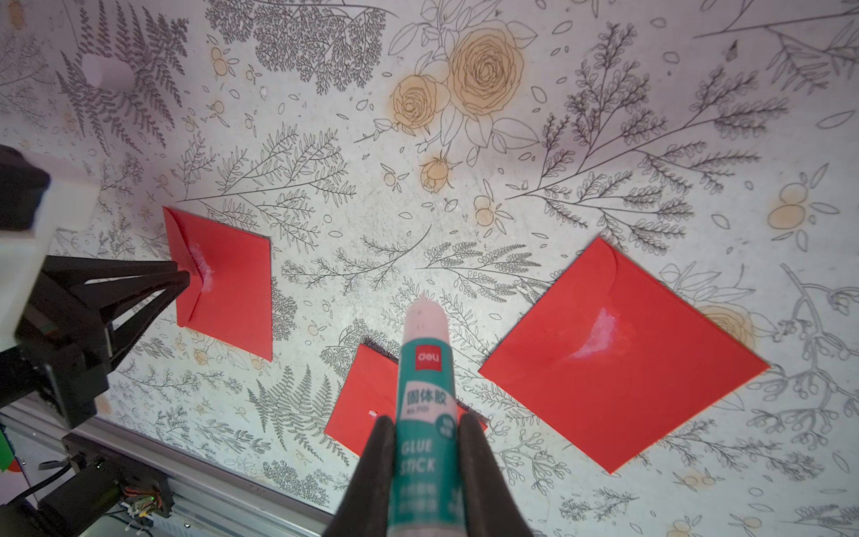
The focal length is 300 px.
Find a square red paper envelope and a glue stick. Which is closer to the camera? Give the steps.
Square red paper envelope: pixel (613, 360), depth: about 18.4 cm
Glue stick: pixel (425, 509), depth: about 6.8 cm
Compare the depths: 6.8 < 18.4
Closer: glue stick
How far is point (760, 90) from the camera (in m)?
0.13
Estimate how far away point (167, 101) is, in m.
0.23
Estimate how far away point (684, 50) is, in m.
0.14
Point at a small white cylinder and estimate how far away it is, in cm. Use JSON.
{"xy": [108, 73], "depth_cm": 21.9}
